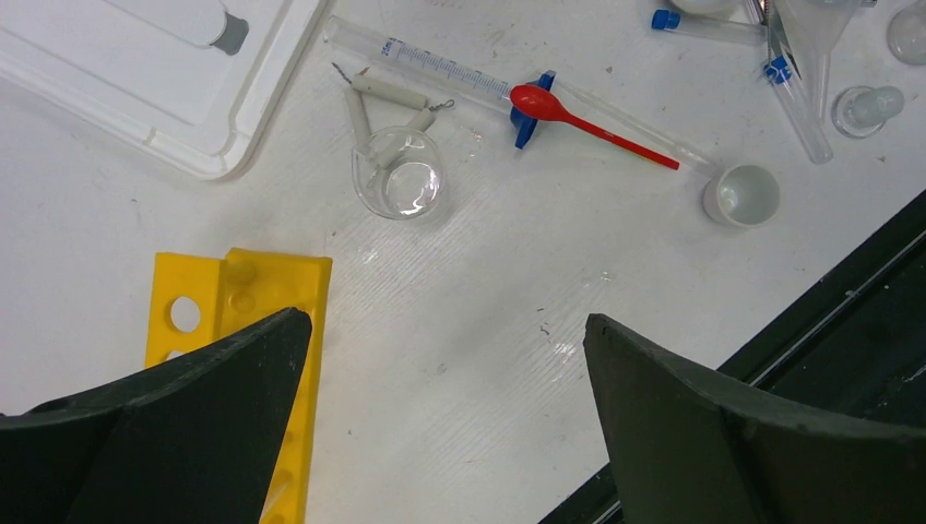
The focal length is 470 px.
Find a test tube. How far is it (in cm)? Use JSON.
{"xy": [788, 92], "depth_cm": 34.4}
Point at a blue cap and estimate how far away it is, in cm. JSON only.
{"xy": [666, 22], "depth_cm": 33.9}
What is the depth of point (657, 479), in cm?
9.4
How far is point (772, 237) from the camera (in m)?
0.351
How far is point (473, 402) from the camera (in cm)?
36.0
